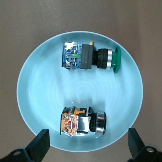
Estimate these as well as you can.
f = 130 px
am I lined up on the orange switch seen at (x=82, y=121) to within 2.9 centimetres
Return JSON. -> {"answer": true}
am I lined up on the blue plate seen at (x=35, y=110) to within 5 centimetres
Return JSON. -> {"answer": false}
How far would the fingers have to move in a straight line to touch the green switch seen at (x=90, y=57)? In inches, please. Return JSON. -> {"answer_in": 3.7}
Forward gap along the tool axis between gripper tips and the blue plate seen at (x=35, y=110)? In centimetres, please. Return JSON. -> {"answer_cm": 4.5}
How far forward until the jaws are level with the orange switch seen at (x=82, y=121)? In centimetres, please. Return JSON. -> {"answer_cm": 2.9}
